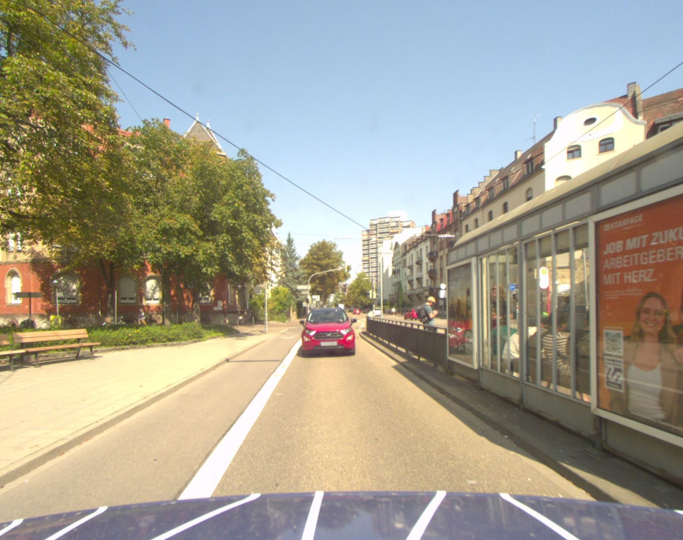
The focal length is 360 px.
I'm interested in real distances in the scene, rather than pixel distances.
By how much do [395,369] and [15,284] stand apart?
3095 cm

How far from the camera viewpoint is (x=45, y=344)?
874 centimetres

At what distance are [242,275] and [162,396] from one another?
11922 millimetres

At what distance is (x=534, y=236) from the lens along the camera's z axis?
179 inches

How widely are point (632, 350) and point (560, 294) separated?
3.74 feet

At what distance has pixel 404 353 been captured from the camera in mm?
11039

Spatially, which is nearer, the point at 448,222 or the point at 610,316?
the point at 610,316

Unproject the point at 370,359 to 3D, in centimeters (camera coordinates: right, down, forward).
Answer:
(86, 290, 1134)

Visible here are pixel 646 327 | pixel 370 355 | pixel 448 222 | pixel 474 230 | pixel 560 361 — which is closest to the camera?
pixel 646 327

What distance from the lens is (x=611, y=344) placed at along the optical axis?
321 centimetres

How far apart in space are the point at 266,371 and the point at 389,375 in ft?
11.2

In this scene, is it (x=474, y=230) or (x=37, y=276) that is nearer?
(x=37, y=276)

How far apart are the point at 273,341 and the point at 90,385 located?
12118 mm

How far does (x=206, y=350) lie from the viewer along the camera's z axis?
44.2ft

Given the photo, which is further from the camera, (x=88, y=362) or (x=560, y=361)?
(x=88, y=362)

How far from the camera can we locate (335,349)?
38.1 feet

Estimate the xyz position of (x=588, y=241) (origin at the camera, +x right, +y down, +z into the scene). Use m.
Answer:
(2.28, -0.24, 3.57)

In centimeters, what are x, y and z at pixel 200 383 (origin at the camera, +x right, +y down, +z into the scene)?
(-341, 271, 818)

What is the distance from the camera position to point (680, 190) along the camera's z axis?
2.82 m

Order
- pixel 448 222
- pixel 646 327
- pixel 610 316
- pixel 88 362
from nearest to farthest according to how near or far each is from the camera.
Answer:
pixel 646 327 < pixel 610 316 < pixel 88 362 < pixel 448 222

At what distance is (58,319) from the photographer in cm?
2338

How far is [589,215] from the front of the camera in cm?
367

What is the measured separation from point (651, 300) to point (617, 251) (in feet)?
1.78
